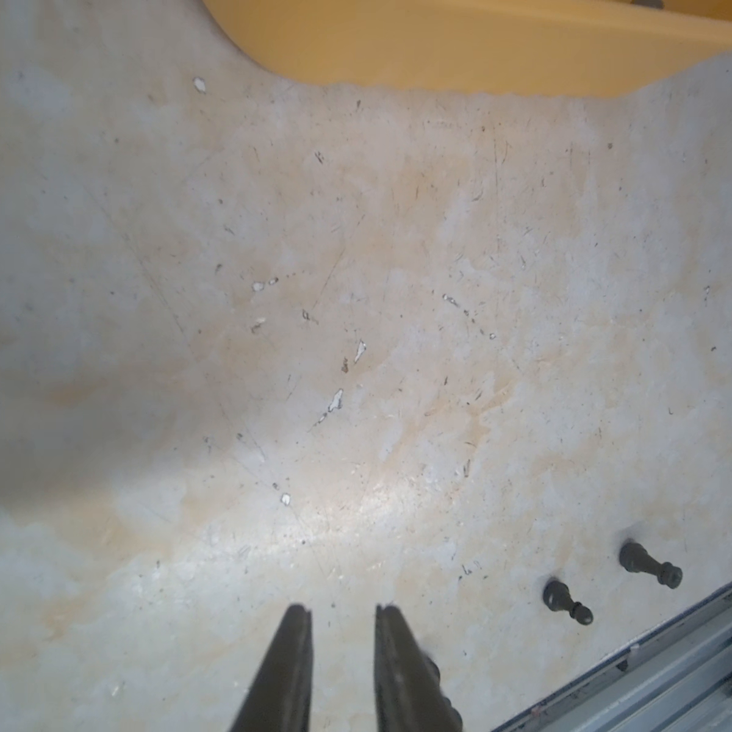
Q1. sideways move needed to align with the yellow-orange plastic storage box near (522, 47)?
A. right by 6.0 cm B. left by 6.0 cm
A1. A

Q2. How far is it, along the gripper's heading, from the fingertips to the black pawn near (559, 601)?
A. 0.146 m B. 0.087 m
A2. B

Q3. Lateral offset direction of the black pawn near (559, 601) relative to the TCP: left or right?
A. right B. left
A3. A

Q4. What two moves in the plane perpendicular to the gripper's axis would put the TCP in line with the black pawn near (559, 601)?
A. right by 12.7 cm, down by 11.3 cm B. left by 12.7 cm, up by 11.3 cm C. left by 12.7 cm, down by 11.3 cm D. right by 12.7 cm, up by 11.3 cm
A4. A

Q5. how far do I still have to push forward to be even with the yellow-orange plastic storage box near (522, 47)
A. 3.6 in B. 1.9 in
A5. A

